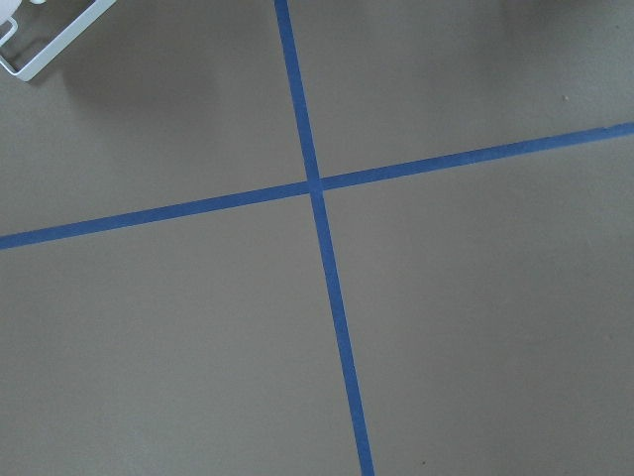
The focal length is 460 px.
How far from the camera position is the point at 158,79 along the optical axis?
1.144ft

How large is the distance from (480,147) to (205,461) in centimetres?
31.9

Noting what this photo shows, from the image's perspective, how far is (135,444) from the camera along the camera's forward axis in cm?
35.0

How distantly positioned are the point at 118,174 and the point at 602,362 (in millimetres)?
399

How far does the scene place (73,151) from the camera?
1.142 feet

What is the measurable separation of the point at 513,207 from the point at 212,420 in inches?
11.11

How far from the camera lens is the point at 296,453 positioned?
0.352 metres

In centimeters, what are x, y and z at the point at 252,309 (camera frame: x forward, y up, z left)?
(35.1, -5.3, 5.0)

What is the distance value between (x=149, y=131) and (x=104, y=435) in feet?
0.767

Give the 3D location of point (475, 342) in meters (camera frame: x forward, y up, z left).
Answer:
(0.354, -0.078, -0.121)

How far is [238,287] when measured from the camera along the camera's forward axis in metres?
0.351

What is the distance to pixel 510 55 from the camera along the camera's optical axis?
1.157ft

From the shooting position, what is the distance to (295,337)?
35.2 cm

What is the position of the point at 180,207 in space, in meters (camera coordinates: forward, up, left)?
(0.350, 0.025, 0.104)

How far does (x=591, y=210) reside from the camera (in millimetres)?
354

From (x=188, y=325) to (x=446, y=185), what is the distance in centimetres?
22.3

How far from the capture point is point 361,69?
1.152ft

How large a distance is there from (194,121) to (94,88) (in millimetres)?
79
